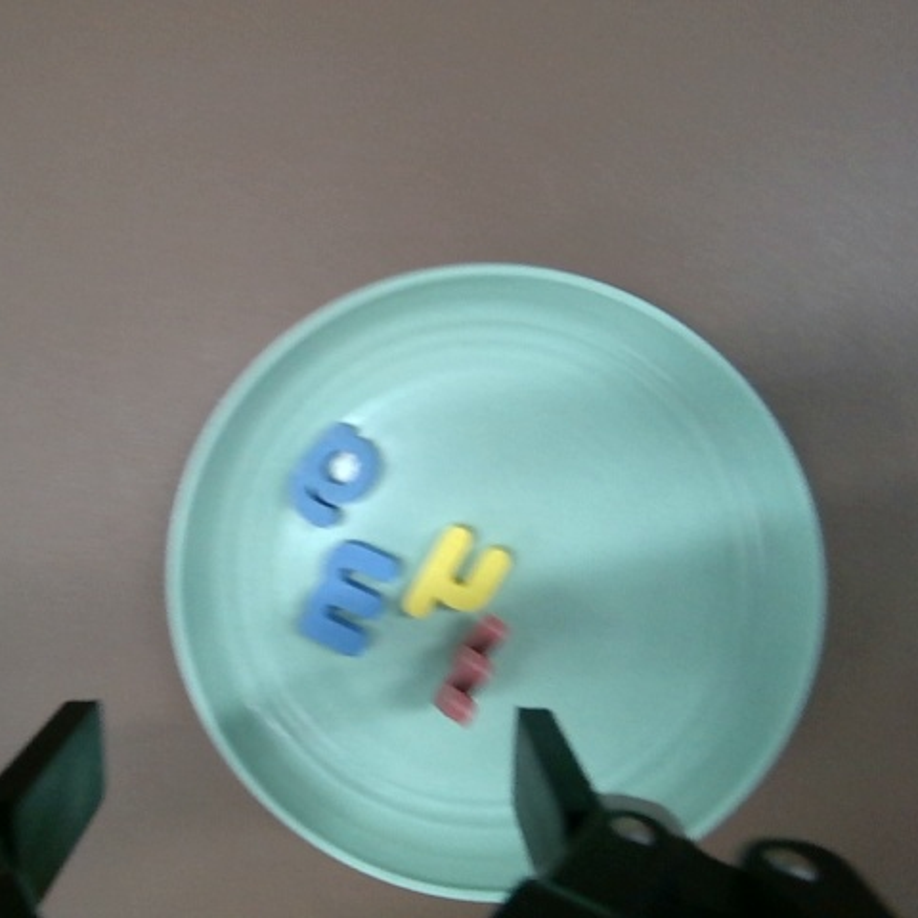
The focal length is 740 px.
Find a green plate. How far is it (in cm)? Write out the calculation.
Pixel: (656, 479)
Endpoints: (182, 674), (803, 475)
Apparent size = √((803 - 182)² + (674 - 475)²) = 652 px
True size ≈ 19.9 cm
Distance from the camera = focal length · true size / apparent size = 740 · 19.9 / 652 = 22.6 cm
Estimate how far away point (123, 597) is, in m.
0.27
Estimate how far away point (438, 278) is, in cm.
22.7
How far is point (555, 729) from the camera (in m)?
0.14
